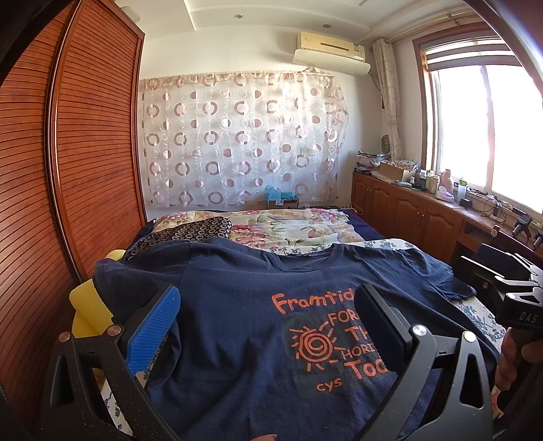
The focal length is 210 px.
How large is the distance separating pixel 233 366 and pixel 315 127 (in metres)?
2.23

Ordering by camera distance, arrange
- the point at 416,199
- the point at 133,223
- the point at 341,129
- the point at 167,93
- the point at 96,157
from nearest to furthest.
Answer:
the point at 96,157, the point at 133,223, the point at 416,199, the point at 167,93, the point at 341,129

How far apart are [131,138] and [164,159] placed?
3.228 feet

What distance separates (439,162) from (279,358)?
6.998ft

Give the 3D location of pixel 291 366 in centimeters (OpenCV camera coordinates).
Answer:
(2.9, 17.0, 21.7)

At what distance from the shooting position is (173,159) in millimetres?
1933

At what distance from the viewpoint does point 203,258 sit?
0.33m

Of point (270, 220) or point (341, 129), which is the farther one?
point (341, 129)

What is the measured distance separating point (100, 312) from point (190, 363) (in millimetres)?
300

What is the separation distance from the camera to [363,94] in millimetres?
1881

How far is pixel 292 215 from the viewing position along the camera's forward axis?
1469 millimetres

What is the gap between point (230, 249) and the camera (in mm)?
371

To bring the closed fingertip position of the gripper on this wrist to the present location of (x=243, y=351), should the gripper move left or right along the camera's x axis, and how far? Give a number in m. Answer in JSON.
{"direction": "left", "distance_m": 0.030}

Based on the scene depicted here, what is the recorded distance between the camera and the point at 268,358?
22.7 cm

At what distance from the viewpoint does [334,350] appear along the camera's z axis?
9.32 inches

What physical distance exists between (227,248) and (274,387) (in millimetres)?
241

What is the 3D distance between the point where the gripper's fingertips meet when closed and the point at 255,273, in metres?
0.23

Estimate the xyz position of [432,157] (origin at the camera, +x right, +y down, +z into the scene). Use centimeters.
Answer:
(158.4, -68.3, 146.8)

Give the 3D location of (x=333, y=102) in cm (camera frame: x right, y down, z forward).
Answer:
(71.9, -136.6, 190.3)

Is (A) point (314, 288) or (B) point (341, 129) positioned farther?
(B) point (341, 129)

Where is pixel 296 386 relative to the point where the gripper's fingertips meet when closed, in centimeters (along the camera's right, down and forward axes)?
(3.4, 14.7, 6.0)

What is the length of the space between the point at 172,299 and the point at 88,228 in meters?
0.87

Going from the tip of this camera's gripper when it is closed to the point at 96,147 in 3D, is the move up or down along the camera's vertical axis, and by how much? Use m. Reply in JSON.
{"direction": "up", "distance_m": 0.395}

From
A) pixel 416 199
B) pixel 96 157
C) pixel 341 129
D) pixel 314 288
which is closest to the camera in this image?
pixel 314 288

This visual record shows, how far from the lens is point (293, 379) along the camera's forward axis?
0.20 metres

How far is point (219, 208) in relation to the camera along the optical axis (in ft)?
7.12

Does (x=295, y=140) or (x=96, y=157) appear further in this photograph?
(x=295, y=140)
